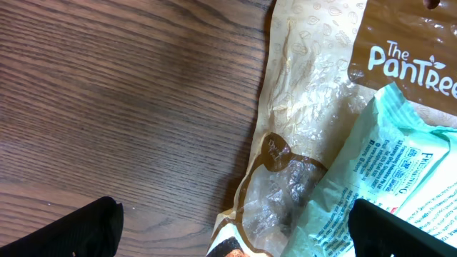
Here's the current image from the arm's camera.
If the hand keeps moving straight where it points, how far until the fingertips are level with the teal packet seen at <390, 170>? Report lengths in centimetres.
0.7cm.
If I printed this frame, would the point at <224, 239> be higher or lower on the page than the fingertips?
Lower.
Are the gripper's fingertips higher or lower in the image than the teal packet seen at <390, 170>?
Lower.
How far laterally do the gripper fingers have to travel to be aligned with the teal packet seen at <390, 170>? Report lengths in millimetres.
Right: 67mm.
